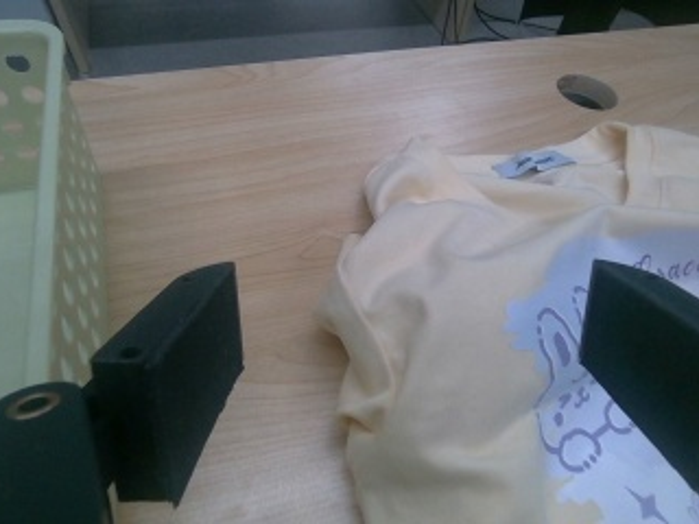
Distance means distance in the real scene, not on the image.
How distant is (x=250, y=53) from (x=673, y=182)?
1.311 meters

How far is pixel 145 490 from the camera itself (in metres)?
0.067

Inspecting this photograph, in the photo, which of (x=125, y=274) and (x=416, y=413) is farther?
(x=125, y=274)

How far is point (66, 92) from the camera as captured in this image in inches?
7.89

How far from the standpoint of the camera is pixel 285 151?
297 millimetres

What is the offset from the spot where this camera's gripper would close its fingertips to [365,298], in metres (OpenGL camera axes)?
(-0.007, -0.006, -0.067)

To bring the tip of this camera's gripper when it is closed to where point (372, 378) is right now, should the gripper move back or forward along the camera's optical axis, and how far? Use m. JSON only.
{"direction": "forward", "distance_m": 0.055}

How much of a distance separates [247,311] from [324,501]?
90 millimetres

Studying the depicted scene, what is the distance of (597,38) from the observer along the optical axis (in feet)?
1.422

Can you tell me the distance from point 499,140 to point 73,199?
0.847 ft

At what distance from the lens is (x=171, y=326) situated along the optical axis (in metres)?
0.071

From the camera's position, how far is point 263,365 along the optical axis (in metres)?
0.209

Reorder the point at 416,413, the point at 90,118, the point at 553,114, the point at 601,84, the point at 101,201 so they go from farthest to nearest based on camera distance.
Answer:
the point at 601,84
the point at 553,114
the point at 90,118
the point at 101,201
the point at 416,413

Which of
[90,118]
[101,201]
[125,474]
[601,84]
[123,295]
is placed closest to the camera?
[125,474]

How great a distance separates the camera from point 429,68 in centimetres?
37.2

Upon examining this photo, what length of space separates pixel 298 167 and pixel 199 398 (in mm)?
227

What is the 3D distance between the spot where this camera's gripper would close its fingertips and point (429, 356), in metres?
0.056

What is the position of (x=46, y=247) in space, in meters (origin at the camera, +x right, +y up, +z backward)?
(-0.087, 0.004, -0.138)

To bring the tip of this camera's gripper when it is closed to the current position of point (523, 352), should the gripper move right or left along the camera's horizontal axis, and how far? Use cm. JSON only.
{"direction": "right", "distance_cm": 5.0}

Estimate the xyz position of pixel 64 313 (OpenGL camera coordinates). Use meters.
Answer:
(-0.084, -0.015, -0.142)

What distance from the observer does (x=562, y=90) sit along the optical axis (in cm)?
37.1

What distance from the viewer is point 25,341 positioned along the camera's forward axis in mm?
205

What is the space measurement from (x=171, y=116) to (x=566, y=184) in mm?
257

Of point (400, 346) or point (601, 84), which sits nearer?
point (400, 346)

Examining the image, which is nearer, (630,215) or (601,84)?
(630,215)

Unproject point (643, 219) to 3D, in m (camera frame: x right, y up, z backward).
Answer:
(0.148, 0.021, -0.233)

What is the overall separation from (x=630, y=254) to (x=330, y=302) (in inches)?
6.43
